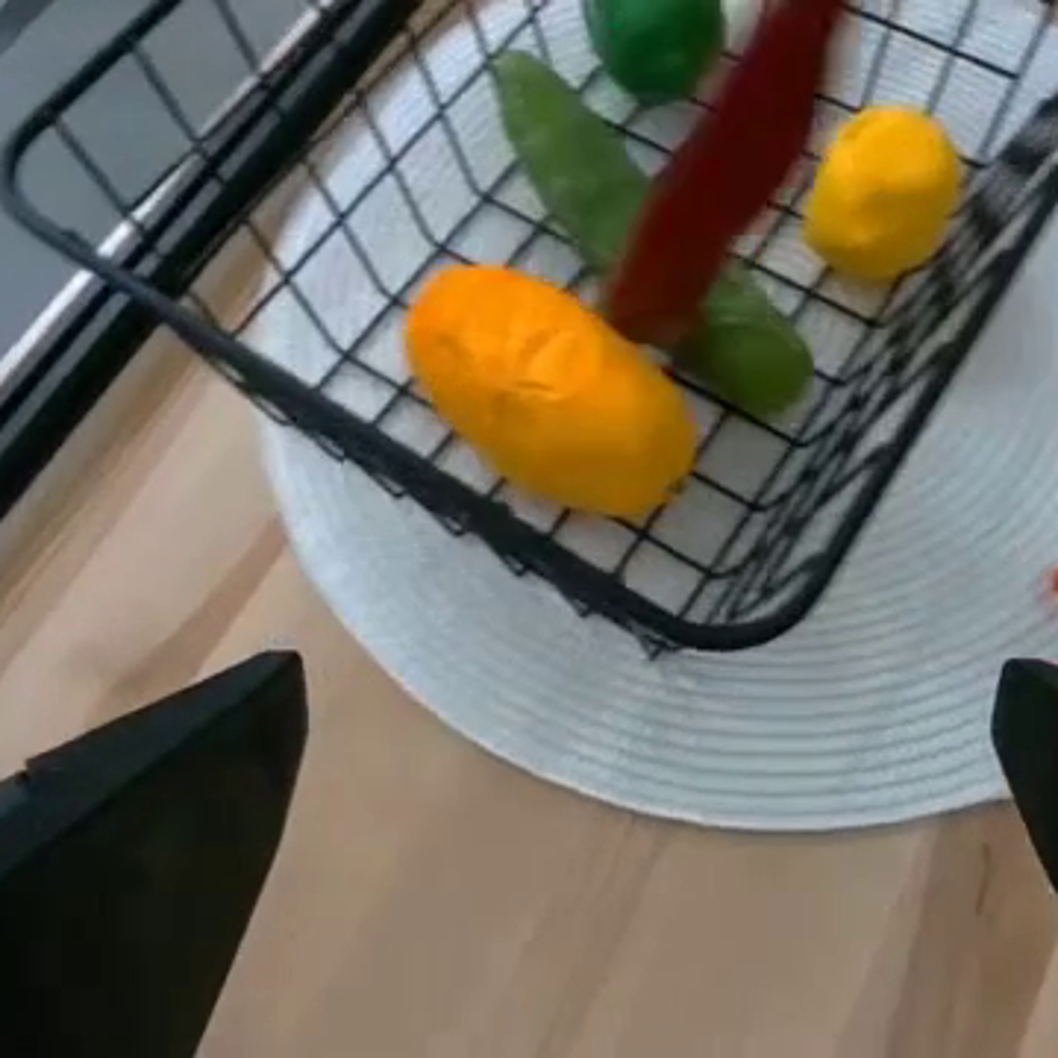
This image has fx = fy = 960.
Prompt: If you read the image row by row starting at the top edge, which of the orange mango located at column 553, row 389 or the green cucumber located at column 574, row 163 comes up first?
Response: The green cucumber

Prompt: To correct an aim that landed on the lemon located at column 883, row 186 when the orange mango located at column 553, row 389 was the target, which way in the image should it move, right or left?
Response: Left

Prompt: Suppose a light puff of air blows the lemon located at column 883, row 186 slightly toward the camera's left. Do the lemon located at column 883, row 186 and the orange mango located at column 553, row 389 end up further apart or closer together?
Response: Closer together

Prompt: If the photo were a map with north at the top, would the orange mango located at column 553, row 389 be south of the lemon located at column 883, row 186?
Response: Yes

